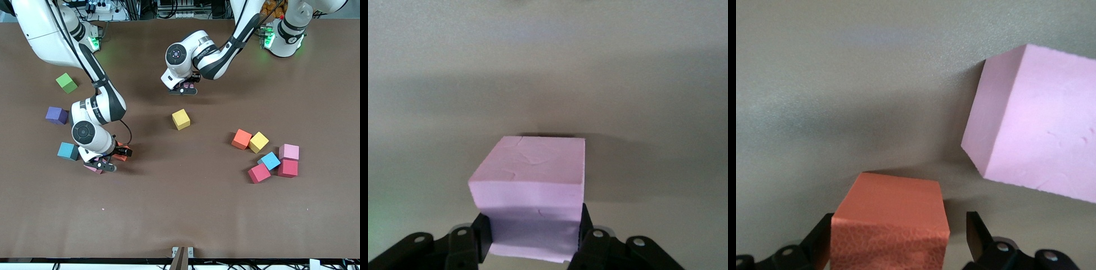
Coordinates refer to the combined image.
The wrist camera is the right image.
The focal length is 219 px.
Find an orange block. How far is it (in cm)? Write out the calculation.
Location: (888, 210)
Opposite edges: (831, 221), (947, 221)
Size in the image = 947 - 831 = 116 px
True size: about 5.9 cm
Distance = focal length * true size / size in the image = 219 * 5.9 / 116 = 11.1 cm
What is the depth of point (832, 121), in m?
0.16
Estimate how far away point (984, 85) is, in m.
0.14
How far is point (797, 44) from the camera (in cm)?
14.5
